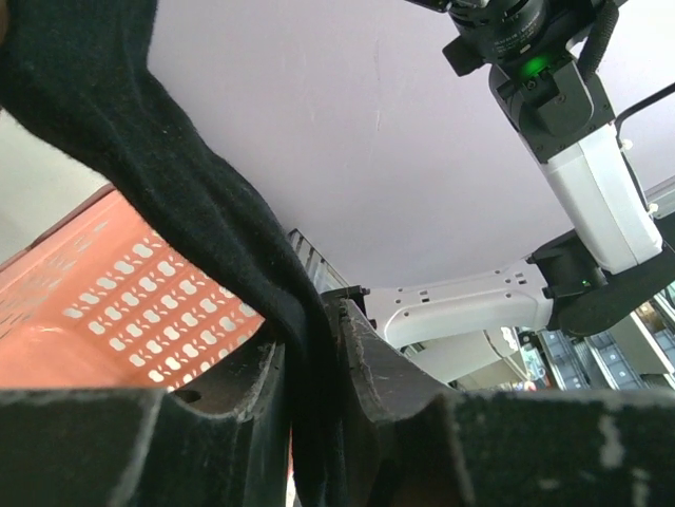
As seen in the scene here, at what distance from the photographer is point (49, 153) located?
0.465 meters

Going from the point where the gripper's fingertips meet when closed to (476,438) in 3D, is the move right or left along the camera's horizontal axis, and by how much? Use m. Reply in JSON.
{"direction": "right", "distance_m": 0.017}

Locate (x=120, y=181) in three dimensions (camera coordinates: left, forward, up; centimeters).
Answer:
(4.0, 8.3, 1.3)

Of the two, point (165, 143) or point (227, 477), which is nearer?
point (227, 477)

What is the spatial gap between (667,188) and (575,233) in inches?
15.91

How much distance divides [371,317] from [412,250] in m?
0.348

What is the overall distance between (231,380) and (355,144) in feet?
2.248

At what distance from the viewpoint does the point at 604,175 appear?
0.371m

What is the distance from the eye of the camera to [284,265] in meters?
0.110

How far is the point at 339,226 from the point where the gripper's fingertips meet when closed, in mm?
672

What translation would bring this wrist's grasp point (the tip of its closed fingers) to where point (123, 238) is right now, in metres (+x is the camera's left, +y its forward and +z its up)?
(0.147, 0.171, 0.029)

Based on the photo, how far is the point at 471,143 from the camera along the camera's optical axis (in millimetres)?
721

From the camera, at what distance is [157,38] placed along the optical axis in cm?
66.4

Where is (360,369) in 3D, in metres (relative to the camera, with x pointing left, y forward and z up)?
(-0.004, 0.087, -0.022)

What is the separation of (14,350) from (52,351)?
2.8 cm

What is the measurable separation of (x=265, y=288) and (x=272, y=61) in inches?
25.43

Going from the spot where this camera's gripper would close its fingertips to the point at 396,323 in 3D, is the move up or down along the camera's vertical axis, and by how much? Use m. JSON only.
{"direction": "down", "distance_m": 0.060}

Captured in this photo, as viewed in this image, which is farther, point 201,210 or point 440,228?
point 440,228

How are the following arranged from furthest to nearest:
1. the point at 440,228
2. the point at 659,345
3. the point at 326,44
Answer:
1. the point at 659,345
2. the point at 440,228
3. the point at 326,44

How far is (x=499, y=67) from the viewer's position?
0.320 meters

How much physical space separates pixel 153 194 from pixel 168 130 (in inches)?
0.55

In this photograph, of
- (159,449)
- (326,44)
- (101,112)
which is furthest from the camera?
(326,44)

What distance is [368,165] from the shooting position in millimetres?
752

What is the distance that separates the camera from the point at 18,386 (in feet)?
1.055

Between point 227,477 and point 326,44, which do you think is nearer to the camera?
point 227,477

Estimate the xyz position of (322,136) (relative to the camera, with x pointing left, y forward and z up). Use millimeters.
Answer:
(26, 731, 188)

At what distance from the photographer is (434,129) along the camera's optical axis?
71.4 centimetres
